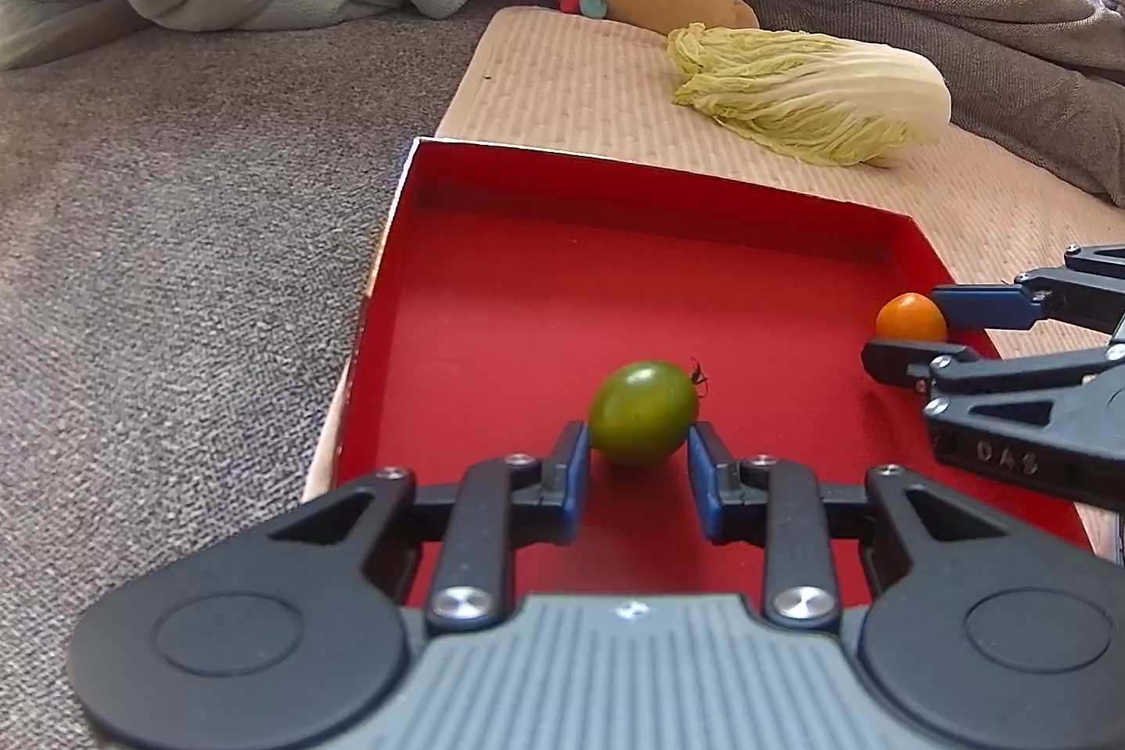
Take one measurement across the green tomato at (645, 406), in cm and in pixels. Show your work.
Actual size ≈ 3.0 cm
Edges: (616, 462), (669, 363)
Size in the image = √((669 − 616)² + (462 − 363)²) = 112 px
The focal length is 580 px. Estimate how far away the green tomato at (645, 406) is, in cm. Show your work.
Distance = focal length × actual size ÷ size in the image = 580 × 3.0 ÷ 112 = 15.5 cm
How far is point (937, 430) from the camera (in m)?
0.155
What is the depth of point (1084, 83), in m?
0.470
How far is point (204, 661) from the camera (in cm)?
4.1
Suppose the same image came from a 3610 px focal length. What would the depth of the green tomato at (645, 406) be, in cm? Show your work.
Distance = focal length × actual size ÷ size in the image = 3610 × 3.0 ÷ 112 = 96.7 cm
